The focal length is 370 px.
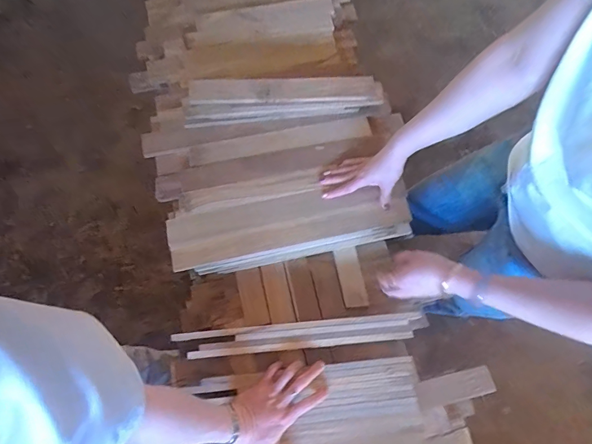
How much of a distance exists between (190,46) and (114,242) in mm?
833

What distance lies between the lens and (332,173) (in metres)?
0.673

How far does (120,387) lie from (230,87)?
20.10 inches

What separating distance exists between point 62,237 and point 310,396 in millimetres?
1129

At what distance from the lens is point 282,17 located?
0.809 meters

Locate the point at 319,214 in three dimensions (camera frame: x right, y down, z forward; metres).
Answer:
(0.042, -0.014, 0.654)

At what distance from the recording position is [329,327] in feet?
2.134

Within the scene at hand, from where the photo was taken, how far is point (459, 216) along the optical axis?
2.604 feet

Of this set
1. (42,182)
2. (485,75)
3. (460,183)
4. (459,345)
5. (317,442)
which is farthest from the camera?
(42,182)

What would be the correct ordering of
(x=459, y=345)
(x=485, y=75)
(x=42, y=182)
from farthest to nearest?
1. (x=42, y=182)
2. (x=459, y=345)
3. (x=485, y=75)

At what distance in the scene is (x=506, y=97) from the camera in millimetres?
463

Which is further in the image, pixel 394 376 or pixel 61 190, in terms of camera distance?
pixel 61 190

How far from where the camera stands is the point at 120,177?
4.394 feet

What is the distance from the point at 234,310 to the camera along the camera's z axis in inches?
27.64

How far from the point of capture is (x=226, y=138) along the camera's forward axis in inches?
27.30

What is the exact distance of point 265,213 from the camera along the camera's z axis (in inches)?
25.47

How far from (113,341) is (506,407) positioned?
128.7 cm

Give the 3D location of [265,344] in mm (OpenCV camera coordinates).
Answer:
(-52, 211, 636)

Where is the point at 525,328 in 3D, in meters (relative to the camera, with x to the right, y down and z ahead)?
(0.748, 0.349, 1.203)

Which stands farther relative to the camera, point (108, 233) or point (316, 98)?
point (108, 233)

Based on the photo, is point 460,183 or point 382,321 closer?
point 382,321

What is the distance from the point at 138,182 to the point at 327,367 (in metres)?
1.038

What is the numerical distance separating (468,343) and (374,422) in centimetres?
78.1
